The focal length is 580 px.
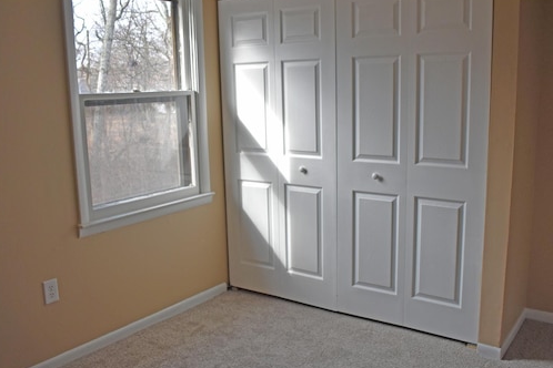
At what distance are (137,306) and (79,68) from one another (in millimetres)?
1330

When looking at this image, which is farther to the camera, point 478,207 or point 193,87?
point 193,87

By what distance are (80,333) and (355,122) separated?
1.81m

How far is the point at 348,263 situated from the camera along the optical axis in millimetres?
3312

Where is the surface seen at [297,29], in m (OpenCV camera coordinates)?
(0.12, -0.88, 3.27)

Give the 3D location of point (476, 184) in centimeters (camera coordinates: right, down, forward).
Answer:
(98, 0, 281)

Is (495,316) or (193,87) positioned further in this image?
(193,87)

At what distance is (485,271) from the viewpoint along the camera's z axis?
9.33 feet

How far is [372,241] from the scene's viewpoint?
126 inches

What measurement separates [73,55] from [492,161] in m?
2.07

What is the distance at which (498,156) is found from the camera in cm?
272

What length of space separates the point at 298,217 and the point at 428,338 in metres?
1.00

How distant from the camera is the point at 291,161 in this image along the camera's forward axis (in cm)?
343

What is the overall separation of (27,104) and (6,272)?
0.76 metres

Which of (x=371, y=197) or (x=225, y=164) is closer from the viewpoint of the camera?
(x=371, y=197)

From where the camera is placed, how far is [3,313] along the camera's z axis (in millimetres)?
2624

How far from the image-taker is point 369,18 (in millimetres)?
3004

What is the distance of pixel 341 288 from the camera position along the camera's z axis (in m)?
3.37

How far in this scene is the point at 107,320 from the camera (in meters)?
3.10

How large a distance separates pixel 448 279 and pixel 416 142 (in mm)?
729

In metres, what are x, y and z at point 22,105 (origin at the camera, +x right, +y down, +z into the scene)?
(-1.14, -0.35, 2.63)
